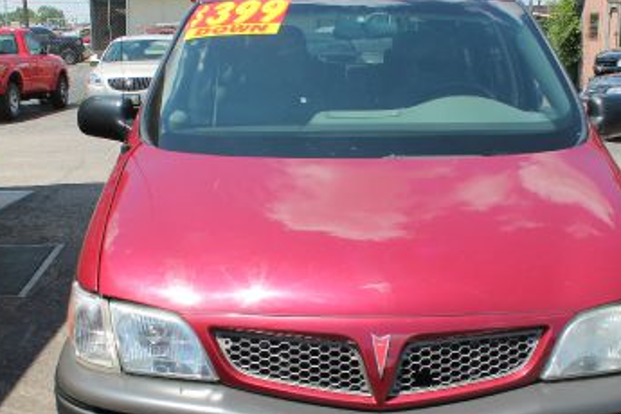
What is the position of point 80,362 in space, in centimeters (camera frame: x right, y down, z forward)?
(-67, 45, 301)

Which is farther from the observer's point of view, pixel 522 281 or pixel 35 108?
pixel 35 108

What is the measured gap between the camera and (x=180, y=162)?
361 cm

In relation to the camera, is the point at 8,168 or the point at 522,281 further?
the point at 8,168

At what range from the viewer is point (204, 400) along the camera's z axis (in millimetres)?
2796

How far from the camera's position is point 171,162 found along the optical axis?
3.62m

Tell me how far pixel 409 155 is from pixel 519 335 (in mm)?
973

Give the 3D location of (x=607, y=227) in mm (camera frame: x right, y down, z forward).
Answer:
(919, 64, 3203)

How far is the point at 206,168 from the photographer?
3.54m

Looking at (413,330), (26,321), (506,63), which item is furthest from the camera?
(26,321)

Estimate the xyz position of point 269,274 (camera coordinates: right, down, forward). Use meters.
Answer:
(-0.12, 0.19, 2.91)

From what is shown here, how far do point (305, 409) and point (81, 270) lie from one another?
0.86m

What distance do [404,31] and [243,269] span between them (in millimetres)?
1782

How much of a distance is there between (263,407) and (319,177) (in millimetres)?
936

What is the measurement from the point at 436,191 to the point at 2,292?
13.4ft

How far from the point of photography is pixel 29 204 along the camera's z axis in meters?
10.0

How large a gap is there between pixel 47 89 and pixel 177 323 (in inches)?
770

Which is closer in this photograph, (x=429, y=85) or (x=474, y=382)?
(x=474, y=382)

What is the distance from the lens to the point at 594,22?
29568 mm

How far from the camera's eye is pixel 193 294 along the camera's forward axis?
290 centimetres

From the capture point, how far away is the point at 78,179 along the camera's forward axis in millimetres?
11595

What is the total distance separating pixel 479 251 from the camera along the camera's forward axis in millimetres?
3020

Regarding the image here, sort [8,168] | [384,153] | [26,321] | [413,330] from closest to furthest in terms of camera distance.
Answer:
[413,330] → [384,153] → [26,321] → [8,168]
